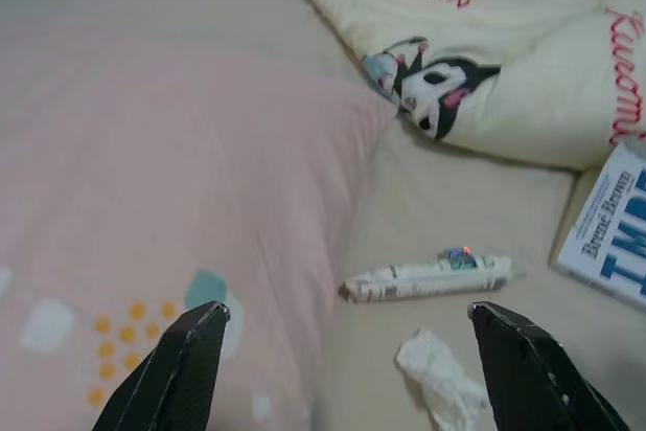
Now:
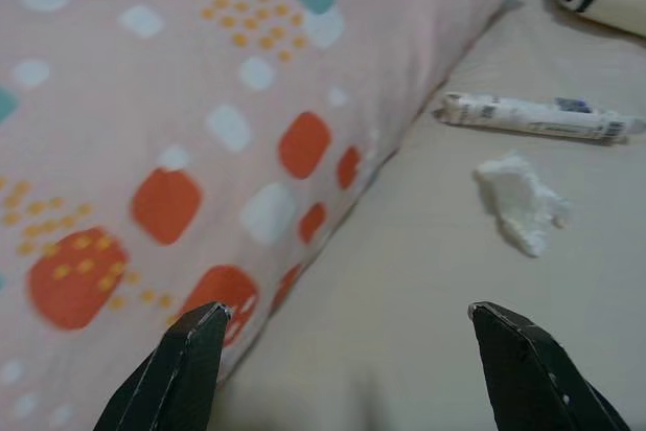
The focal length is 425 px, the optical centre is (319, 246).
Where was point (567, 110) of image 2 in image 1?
[457, 268]
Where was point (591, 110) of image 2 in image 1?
[476, 262]
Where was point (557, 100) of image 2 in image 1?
[446, 256]
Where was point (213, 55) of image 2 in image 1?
out of view
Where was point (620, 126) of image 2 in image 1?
[504, 280]
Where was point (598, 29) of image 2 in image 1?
[455, 150]
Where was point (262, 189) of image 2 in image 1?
out of view
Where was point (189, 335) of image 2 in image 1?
on the gripper
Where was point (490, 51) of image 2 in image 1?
[371, 199]
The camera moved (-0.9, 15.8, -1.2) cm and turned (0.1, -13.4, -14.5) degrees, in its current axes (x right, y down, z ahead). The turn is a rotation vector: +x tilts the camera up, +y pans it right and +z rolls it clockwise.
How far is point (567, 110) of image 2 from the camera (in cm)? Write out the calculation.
In image 1: (457, 268)
Lens distortion: small
Corrected for the turn = (457, 268) rotated by (-0.1, 13.4, 14.5) degrees = (565, 322)
Parallax in y = 322 − 110 = 212 px
Pixels from centre = 322 − 246 = 76 px
Depth = (focal length × move down − pixels from centre × move ahead) ÷ parallax = (425 × 15.8 − 76 × (-1.2)) ÷ 212 = (6715 − (-91.2)) ÷ 212 = 6806.2 ÷ 212 = 32.1 cm
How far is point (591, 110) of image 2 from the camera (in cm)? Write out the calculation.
In image 1: (476, 262)
Lens distortion: small
Corrected for the turn = (476, 262) rotated by (-0.1, 13.4, 14.5) degrees = (590, 322)
Parallax in y = 322 − 110 = 212 px
Pixels from centre = 322 − 246 = 76 px
Depth = (focal length × move down − pixels from centre × move ahead) ÷ parallax = (425 × 15.8 − 76 × (-1.2)) ÷ 212 = (6715 − (-91.2)) ÷ 212 = 6806.2 ÷ 212 = 32.1 cm
